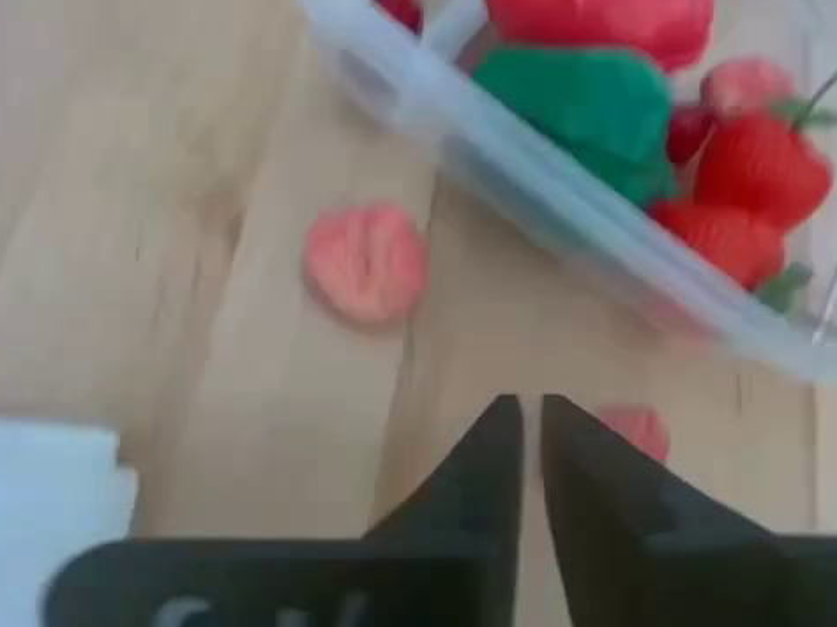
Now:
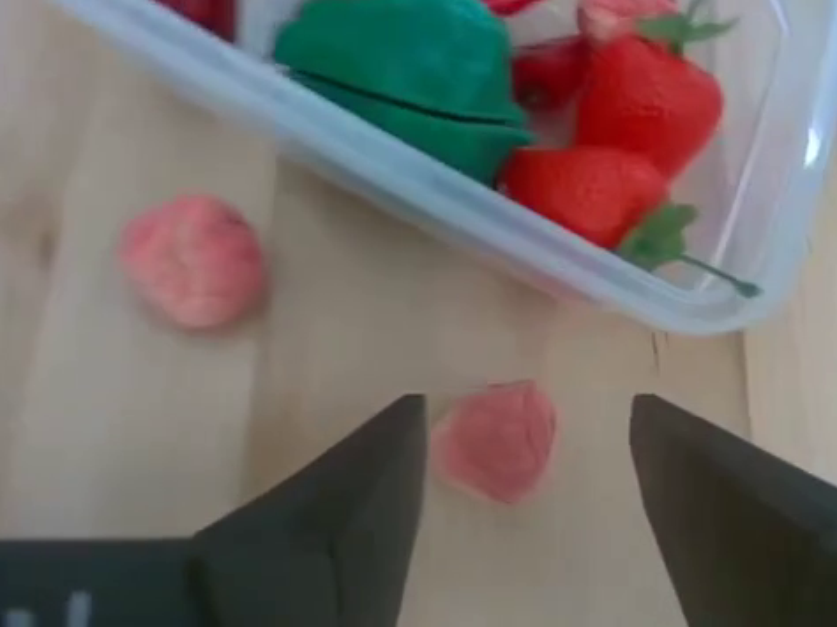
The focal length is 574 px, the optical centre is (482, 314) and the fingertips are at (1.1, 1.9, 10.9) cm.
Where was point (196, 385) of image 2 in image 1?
[353, 370]
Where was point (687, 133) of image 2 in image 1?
[799, 206]
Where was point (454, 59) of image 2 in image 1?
[626, 112]
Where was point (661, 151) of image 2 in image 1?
[778, 218]
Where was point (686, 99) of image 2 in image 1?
[803, 176]
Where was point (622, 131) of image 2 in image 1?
[748, 194]
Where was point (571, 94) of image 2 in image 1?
[690, 158]
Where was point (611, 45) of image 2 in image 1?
[740, 118]
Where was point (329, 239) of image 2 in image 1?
[473, 259]
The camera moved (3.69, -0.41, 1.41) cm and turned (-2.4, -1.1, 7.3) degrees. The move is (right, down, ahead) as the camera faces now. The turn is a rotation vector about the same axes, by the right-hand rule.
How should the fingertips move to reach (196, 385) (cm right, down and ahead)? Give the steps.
In image 1: (353, 370)
Lens distortion: small
Corrected for the turn = (353, 370) rotated by (2.4, 1.1, -7.3) degrees = (372, 361)
Shift in x = 372 - 196 = 176 px
Pixels from centre = 372 - 482 = -110 px
Depth = (focal length * move right - pixels from centre * move ahead) / shift = (574 * 3.69 - (-110) * 1.41) / 176 = (2118.06 - (-155.1)) / 176 = 2273.16 / 176 = 12.9 cm
Right of the camera = (x - centre x) * depth / focal length = (196 - 482) * 12.9 / 574 = -6.4 cm
Down from the camera = (y - centre y) * depth / focal length = (385 - 314) * 12.9 / 574 = 1.6 cm
Offset = (right, down, depth) - fingertips = (-6.4, 1.6, 12.9) - (1.1, 1.9, 10.9) = (-7.5, -0.3, 2.0) cm
Between the fingers? no
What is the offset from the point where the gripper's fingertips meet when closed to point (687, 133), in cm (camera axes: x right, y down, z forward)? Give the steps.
In image 1: (799, 206)
Lens distortion: small
Corrected for the turn = (799, 206) rotated by (2.4, 1.1, -7.3) degrees = (799, 139)
Shift in x = 799 - 687 = 112 px
Pixels from centre = 799 - 482 = 317 px
Depth = (focal length * move right - pixels from centre * move ahead) / shift = (574 * 3.69 - 317 * 1.41) / 112 = (2118.06 - 446.97) / 112 = 1671.09 / 112 = 14.9 cm
Right of the camera = (x - centre x) * depth / focal length = (687 - 482) * 14.9 / 574 = 5.3 cm
Down from the camera = (y - centre y) * depth / focal length = (133 - 314) * 14.9 / 574 = -4.7 cm
Offset = (right, down, depth) - fingertips = (5.3, -4.7, 14.9) - (1.1, 1.9, 10.9) = (4.2, -6.6, 4.0) cm
Between the fingers? no
